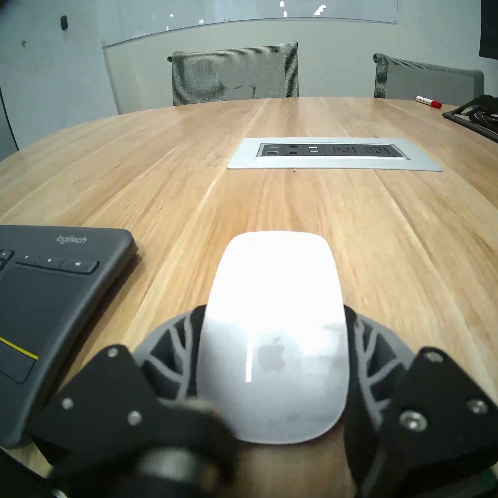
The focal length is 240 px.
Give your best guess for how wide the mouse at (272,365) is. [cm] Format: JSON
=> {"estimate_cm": 6.0}
